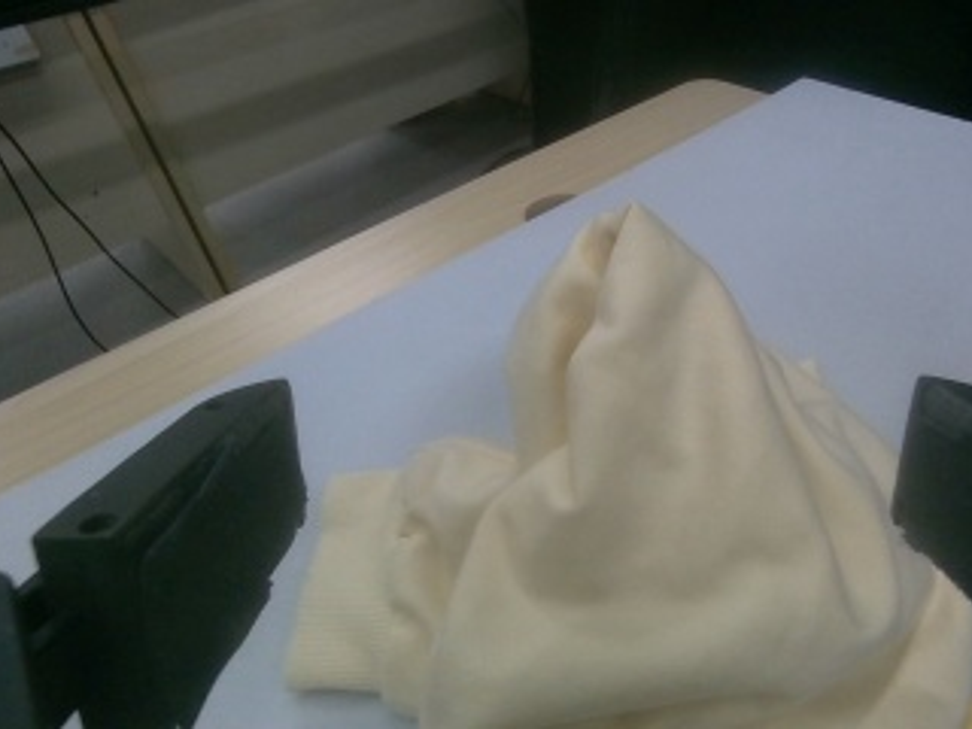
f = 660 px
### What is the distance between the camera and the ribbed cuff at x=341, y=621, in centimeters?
About 21.3 cm

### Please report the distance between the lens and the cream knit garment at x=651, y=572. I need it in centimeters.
About 15.8 cm

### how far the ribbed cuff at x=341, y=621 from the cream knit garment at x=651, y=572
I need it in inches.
About 4.3 in

